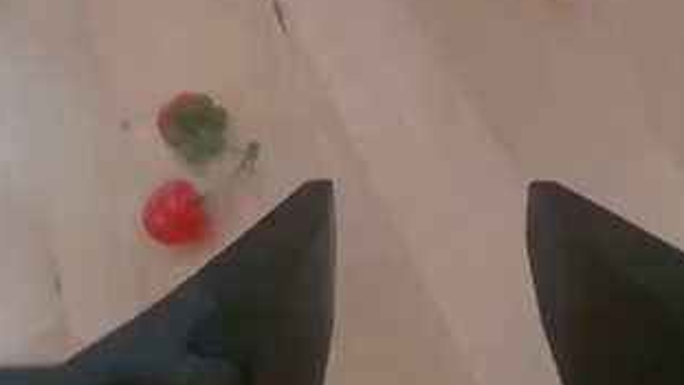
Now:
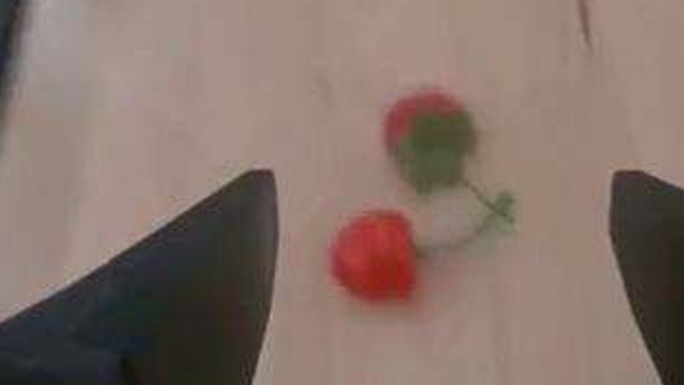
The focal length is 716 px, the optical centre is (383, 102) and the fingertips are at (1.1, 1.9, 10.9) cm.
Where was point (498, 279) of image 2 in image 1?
[258, 198]
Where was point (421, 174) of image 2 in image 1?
[193, 151]
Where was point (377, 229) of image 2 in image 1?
[170, 195]
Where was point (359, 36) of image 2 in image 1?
[131, 73]
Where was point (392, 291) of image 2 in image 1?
[192, 233]
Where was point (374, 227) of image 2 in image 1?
[168, 194]
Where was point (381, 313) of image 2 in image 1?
[189, 250]
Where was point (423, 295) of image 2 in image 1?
[213, 229]
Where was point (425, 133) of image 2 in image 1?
[182, 121]
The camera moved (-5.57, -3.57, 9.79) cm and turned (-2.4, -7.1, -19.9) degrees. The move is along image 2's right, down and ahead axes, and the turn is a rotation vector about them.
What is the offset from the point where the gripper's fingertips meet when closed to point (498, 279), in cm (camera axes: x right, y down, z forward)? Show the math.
Same point in image 1: (258, 198)
Lens distortion: small
Corrected for the turn = (258, 198) rotated by (2.4, 7.1, 19.9) degrees = (327, 135)
Shift in x = 327 - 498 = -171 px
Pixels from centre = 327 - 383 = -56 px
Depth = (focal length · move right - pixels from centre · move ahead) / shift = (716 · (-5.57) - (-56) · 9.79) / (-171) = (-3988.12 - (-548.24)) / (-171) = -3439.88 / (-171) = 20.1 cm
Right of the camera = (x - centre x) · depth / focal length = (498 - 383) · 20.1 / 716 = 3.2 cm
Down from the camera = (y - centre y) · depth / focal length = (279 - 102) · 20.1 / 716 = 5.0 cm
From the fingertips = (right, down, depth) - fingertips = (3.2, 5.0, 20.1) - (1.1, 1.9, 10.9) = (2.1, 3.1, 9.2) cm
Between the fingers? no
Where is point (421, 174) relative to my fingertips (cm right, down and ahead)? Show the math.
Same point in image 1: (193, 151)
Lens distortion: small
Corrected for the turn = (193, 151) rotated by (2.4, 7.1, 19.9) degrees = (284, 70)
Shift in x = 284 - 421 = -137 px
Pixels from centre = 284 - 383 = -99 px
Depth = (focal length · move right - pixels from centre · move ahead) / shift = (716 · (-5.57) - (-99) · 9.79) / (-137) = (-3988.12 - (-969.21)) / (-137) = -3018.91 / (-137) = 22.0 cm
Right of the camera = (x - centre x) · depth / focal length = (421 - 383) · 22.0 / 716 = 1.2 cm
Down from the camera = (y - centre y) · depth / focal length = (174 - 102) · 22.0 / 716 = 2.2 cm
From the fingertips = (right, down, depth) - fingertips = (1.2, 2.2, 22.0) - (1.1, 1.9, 10.9) = (0.1, 0.3, 11.1) cm
Between the fingers? no
